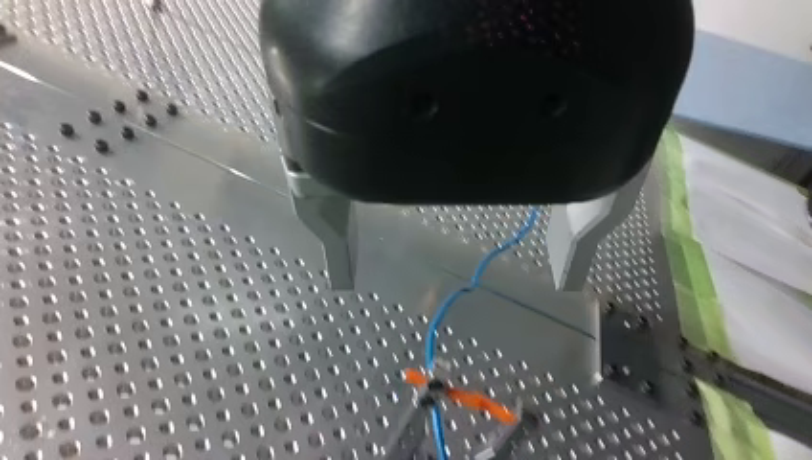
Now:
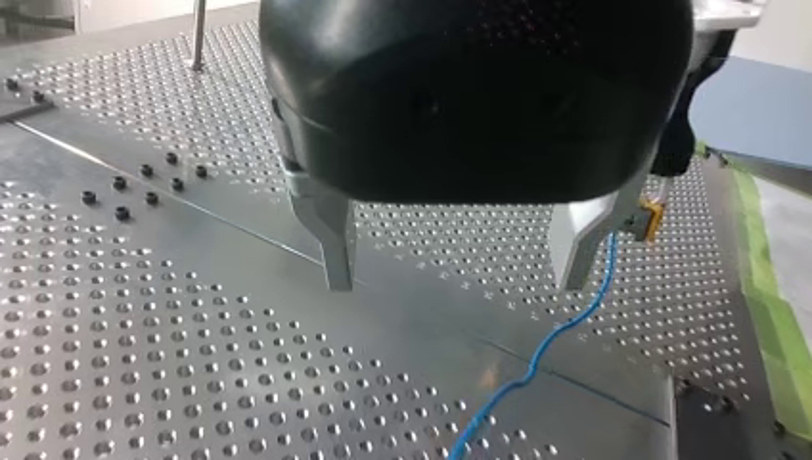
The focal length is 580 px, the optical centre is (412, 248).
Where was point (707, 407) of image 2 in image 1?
[627, 324]
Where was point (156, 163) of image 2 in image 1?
[127, 100]
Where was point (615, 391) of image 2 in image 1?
[552, 311]
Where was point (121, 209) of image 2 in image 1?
[100, 142]
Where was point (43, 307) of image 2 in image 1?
[39, 229]
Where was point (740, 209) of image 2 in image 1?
[664, 162]
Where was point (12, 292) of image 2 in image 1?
[7, 214]
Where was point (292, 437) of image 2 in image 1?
[280, 343]
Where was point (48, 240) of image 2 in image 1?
[33, 169]
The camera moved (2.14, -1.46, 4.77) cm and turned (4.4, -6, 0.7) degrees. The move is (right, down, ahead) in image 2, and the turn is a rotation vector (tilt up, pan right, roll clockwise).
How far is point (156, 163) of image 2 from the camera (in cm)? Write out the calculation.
Same point in image 1: (127, 100)
Lens distortion: small
With the camera's turn undone = (127, 100) rotated by (-4.4, 6, -0.7) degrees = (201, 155)
Disparity in x = 201 - 156 = 45 px
Pixels from centre = 201 - 412 = -211 px
Depth = (focal length × move right - pixels from centre × move ahead) / disparity = (580 × 2.14 - (-211) × 4.77) / 45 = (1241.2 - (-1006.47)) / 45 = 2247.67 / 45 = 49.9 cm
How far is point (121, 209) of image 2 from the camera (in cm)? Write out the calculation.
Same point in image 1: (100, 142)
Lens distortion: small
With the camera's turn undone = (100, 142) rotated by (-4.4, 6, -0.7) degrees = (176, 195)
Disparity in x = 176 - 121 = 55 px
Pixels from centre = 176 - 412 = -236 px
Depth = (focal length × move right - pixels from centre × move ahead) / disparity = (580 × 2.14 - (-236) × 4.77) / 55 = (1241.2 - (-1125.72)) / 55 = 2366.92 / 55 = 43.0 cm
